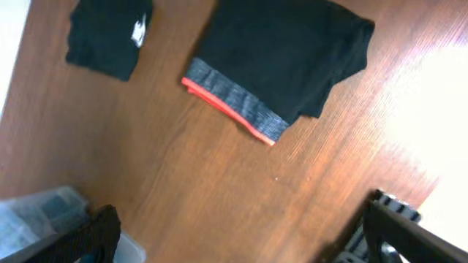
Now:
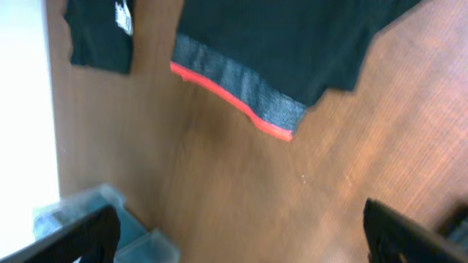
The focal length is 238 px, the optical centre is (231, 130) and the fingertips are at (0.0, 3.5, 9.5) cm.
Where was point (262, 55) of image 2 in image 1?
[262, 85]
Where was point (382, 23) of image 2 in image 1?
[338, 79]
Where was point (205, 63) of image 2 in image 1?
[214, 84]
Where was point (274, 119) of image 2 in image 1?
[266, 131]
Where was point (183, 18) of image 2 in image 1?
[200, 47]
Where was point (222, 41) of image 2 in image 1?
[232, 70]
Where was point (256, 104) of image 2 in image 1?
[253, 119]
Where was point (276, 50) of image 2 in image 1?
[273, 84]
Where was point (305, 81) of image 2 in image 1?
[291, 107]
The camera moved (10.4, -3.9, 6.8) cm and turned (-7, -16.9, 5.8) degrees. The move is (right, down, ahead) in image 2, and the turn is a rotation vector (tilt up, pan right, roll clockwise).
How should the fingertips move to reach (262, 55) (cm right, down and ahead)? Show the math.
Same point in image 1: (262, 85)
Lens distortion: small
With the camera's turn undone = (262, 85) rotated by (7, 16.9, -5.8) degrees = (334, 41)
Parallax in x = 334 − 262 = 72 px
Pixels from centre = 334 − 231 = 103 px
Depth = (focal length × move right − pixels from centre × move ahead) / parallax = (238 × 10.4 − 103 × 6.8) / 72 = (2475.2 − 700.4) / 72 = 1774.8 / 72 = 24.6 cm
Right of the camera = (x − centre x) × depth / focal length = (262 − 231) × 24.6 / 238 = 3.2 cm
Down from the camera = (y − centre y) × depth / focal length = (55 − 130) × 24.6 / 238 = -7.8 cm
From the fingertips = (right, down, depth) − fingertips = (3.2, -7.8, 24.6) − (0.0, 3.5, 9.5) = (3.2, -11.3, 15.1) cm
Between the fingers? no
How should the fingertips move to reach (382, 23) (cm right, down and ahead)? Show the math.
Same point in image 1: (338, 79)
Lens distortion: small
With the camera's turn undone = (338, 79) rotated by (7, 16.9, -5.8) degrees = (437, 15)
Parallax in x = 437 − 382 = 55 px
Pixels from centre = 437 − 231 = 206 px
Depth = (focal length × move right − pixels from centre × move ahead) / parallax = (238 × 10.4 − 206 × 6.8) / 55 = (2475.2 − 1400.8) / 55 = 1074.4 / 55 = 19.5 cm
Right of the camera ≈ 12.5 cm
Down from the camera ≈ -8.9 cm
From the fingertips = (right, down, depth) − fingertips = (12.5, -8.9, 19.5) − (0.0, 3.5, 9.5) = (12.5, -12.4, 10.0) cm
Between the fingers? no
